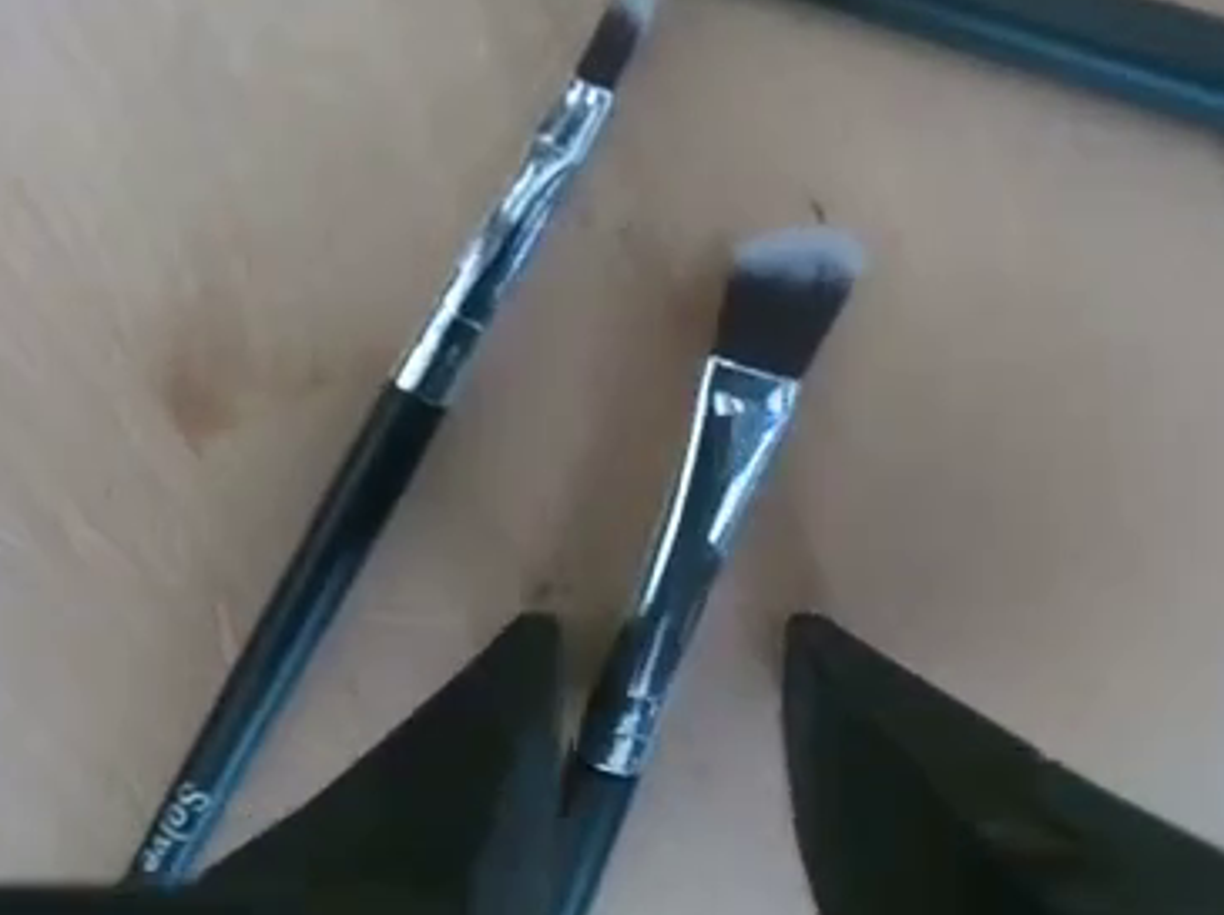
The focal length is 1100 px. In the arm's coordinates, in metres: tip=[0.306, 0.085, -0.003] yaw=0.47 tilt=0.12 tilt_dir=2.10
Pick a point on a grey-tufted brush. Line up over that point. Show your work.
Grey-tufted brush: pixel (715, 460)
Spot straight below the gripper: (672, 694)
Offset right in the picture ≈ 0.002 m
Offset up in the picture ≈ 0.026 m
Picture right, in the arm's axes = (cos(yaw), sin(yaw)) = (cos(0.47), sin(0.47)) = (0.892, 0.453)
Picture up, in the arm's axes = (-sin(yaw), cos(yaw)) = (-0.453, 0.892)
Move = offset right × picture right + offset up × picture up = 0.002 × (0.892, 0.453) + 0.026 × (-0.453, 0.892) = (-0.010, 0.024) m
New position = tip + move = (0.306, 0.085) + (-0.010, 0.024) = (0.296, 0.109) m
Distance to move = √((-0.010)² + 0.024²) = 0.026 m
Lined up before moving (within 0.02 m)? 0.026 ≥ 0.02, so no
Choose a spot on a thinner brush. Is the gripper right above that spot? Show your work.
Thinner brush: pixel (457, 310)
Spot straight below the gripper: (672, 694)
Offset right in the picture ≈ -0.020 m
Offset up in the picture ≈ 0.038 m
Picture right, in the arm's axes = (cos(yaw), sin(yaw)) = (cos(0.47), sin(0.47)) = (0.892, 0.453)
Picture up, in the arm's axes = (-sin(yaw), cos(yaw)) = (-0.453, 0.892)
Move = offset right × picture right + offset up × picture up = -0.020 × (0.892, 0.453) + 0.038 × (-0.453, 0.892) = (-0.035, 0.025) m
New position = tip + move = (0.306, 0.085) + (-0.035, 0.025) = (0.271, 0.110) m
Distance to move = √((-0.035)² + 0.025²) = 0.043 m
Lined up (within 0.02 m)? 0.043 ≥ 0.02, so no
